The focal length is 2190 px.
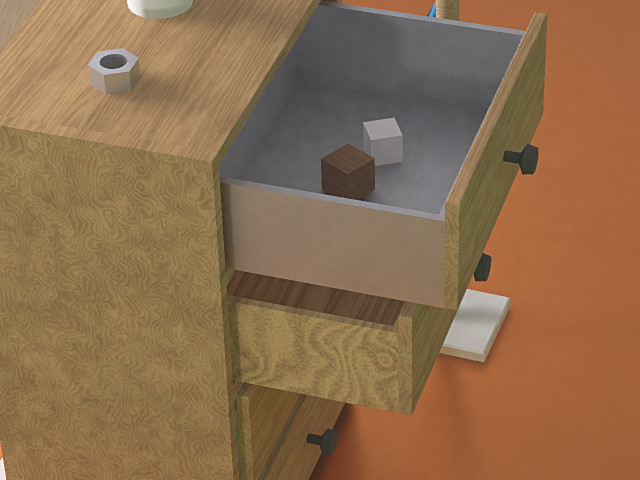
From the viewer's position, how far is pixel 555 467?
2281 mm

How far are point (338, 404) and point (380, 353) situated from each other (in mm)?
416

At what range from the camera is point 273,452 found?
212.3 cm

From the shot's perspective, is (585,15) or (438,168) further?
(585,15)

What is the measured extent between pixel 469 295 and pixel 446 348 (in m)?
0.092

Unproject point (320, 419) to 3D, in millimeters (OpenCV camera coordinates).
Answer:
(1, 185, 2257)

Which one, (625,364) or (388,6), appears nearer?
(625,364)

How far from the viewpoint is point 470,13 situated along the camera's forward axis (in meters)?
2.998

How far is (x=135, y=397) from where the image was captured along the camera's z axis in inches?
79.06

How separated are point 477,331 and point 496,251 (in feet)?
0.550

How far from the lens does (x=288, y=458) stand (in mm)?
2162

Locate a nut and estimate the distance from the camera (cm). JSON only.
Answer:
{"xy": [114, 71], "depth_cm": 188.8}

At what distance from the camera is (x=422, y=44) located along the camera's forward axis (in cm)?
206.7

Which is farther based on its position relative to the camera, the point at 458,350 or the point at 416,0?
the point at 416,0

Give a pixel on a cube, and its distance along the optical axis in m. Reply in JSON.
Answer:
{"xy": [348, 173], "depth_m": 1.953}

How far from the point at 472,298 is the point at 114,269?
2.181ft

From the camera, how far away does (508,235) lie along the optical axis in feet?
8.525

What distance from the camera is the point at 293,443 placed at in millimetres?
2170

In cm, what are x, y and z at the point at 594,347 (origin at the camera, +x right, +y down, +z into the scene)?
(30.5, 11.9, 243.2)
